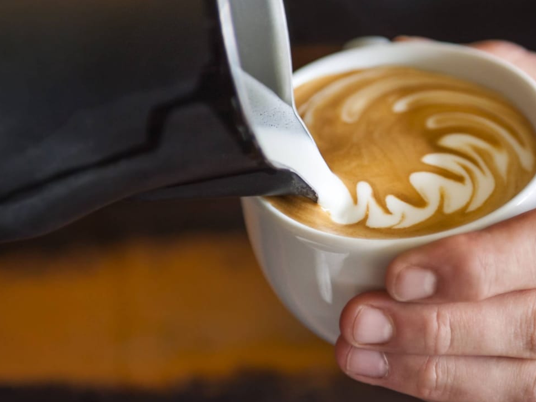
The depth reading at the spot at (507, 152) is 354 millimetres.
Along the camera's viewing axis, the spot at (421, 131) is 375 millimetres out.
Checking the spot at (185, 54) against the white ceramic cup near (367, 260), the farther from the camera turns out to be the white ceramic cup near (367, 260).
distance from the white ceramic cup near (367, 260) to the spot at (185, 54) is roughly 79 millimetres
